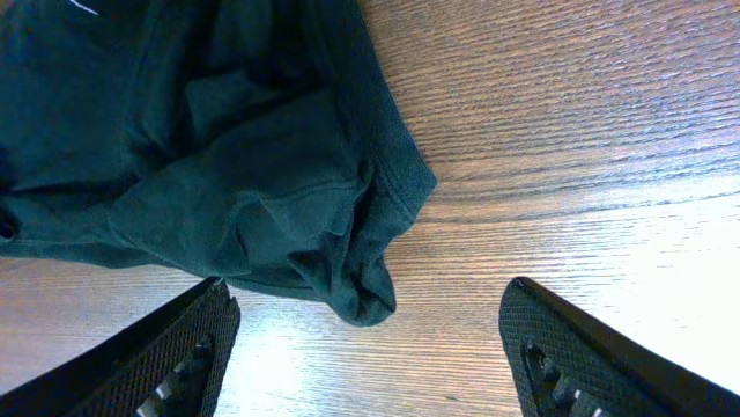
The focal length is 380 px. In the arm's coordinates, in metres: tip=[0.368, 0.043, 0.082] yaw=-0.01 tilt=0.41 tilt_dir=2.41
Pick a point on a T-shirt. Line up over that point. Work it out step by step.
T-shirt: pixel (209, 155)
Going straight down, the gripper lands at: (427, 248)
Error right in the picture ≈ -0.108 m
Error up in the picture ≈ 0.044 m
Picture right, in the arm's axes = (cos(yaw), sin(yaw)) = (cos(-0.01), sin(-0.01)) = (1.000, -0.010)
Picture up, in the arm's axes = (-sin(yaw), cos(yaw)) = (0.010, 1.000)
Move = error right × picture right + error up × picture up = -0.108 × (1.000, -0.010) + 0.044 × (0.010, 1.000) = (-0.108, 0.045) m
Goal = tip + move = (0.368, 0.043) + (-0.108, 0.045) = (0.260, 0.088) m
Distance to move = √((-0.108)² + 0.045²) = 0.117 m
Lined up before the move (within 0.02 m)? 0.117 ≥ 0.02, so no
